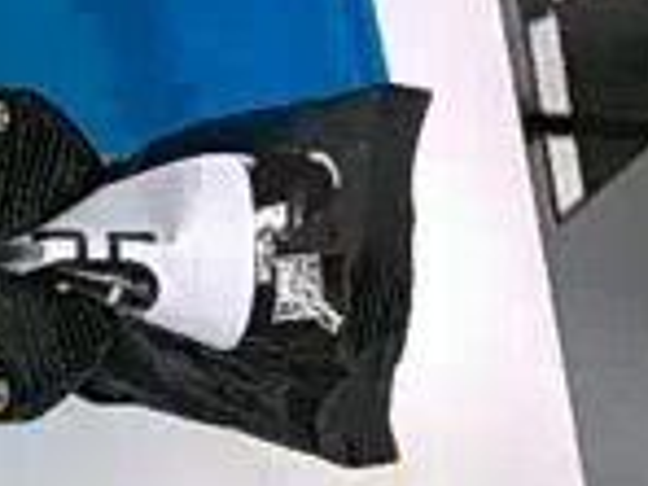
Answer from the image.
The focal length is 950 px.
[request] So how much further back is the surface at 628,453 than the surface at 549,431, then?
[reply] ~173.0 cm
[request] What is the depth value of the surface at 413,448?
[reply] ~50.1 cm
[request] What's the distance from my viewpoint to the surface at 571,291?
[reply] ~206.5 cm
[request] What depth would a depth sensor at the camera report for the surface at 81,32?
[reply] ~34.6 cm
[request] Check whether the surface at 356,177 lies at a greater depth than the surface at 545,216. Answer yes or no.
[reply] no
